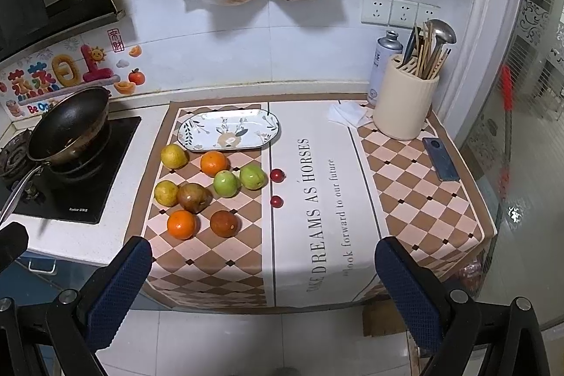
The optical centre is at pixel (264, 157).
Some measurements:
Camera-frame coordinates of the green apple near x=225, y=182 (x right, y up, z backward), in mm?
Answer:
[-81, -46, -576]
